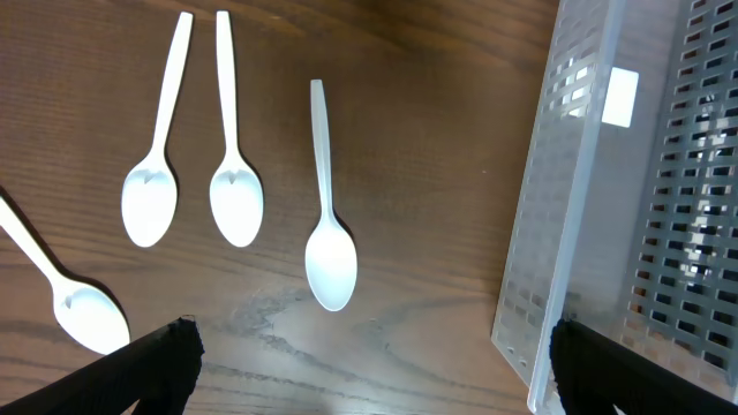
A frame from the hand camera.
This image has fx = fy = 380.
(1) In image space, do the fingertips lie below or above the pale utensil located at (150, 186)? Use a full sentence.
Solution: The fingertips appear below the pale utensil located at (150, 186) in the picture.
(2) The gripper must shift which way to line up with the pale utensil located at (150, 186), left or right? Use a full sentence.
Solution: With the gripper as reference, the pale utensil located at (150, 186) sits to the left.
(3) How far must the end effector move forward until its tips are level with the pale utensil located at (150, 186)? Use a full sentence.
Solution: The approach-axis offset between the TCP and the pale utensil located at (150, 186) is 0.174 metres.
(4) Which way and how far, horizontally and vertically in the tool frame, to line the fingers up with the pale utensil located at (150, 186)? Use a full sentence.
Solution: The in-plane displacement from the gripper axis to the pale utensil located at (150, 186) amounts to 0.158 metres to the left and 0.030 metres down.
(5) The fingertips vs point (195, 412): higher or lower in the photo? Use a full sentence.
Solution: The fingertips are higher in the photo.
